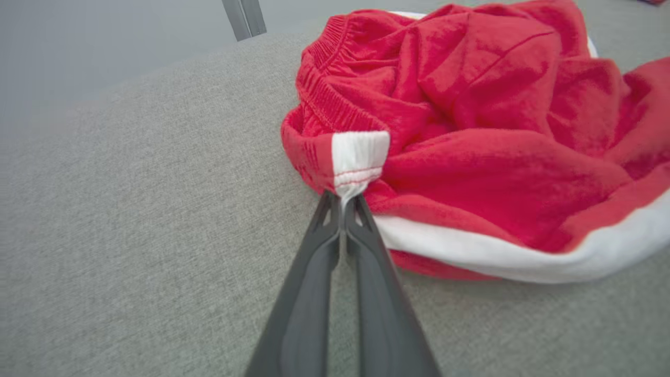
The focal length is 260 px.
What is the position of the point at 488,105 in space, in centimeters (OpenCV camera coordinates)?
(7.6, -4.1, 12.5)

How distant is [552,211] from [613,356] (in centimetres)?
6.4

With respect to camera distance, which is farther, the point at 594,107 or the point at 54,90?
the point at 54,90

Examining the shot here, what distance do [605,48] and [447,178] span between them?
0.24m

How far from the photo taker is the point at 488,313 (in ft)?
0.35

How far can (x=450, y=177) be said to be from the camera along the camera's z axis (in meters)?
0.11

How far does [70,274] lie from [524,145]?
0.745 feet

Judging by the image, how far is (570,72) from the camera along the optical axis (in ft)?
0.38

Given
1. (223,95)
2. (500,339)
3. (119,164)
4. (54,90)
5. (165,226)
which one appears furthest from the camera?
(54,90)

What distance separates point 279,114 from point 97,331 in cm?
15.6

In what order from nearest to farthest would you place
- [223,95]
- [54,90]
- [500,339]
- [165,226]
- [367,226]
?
[367,226] → [500,339] → [165,226] → [223,95] → [54,90]

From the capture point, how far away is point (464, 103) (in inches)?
5.19

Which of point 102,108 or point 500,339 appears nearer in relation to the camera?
point 500,339

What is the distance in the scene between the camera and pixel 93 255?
0.14 metres

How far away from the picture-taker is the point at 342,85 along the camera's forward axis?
14.0cm

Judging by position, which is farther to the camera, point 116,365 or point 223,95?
point 223,95

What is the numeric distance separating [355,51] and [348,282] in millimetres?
167

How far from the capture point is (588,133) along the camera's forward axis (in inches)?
4.46

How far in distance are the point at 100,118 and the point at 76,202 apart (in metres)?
0.10

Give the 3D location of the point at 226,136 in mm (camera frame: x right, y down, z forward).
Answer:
(-76, -36, 178)

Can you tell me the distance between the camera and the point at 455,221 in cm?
9.1

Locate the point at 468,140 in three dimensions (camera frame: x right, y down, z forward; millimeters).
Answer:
(58, -21, 110)

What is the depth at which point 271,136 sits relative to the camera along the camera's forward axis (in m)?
0.17
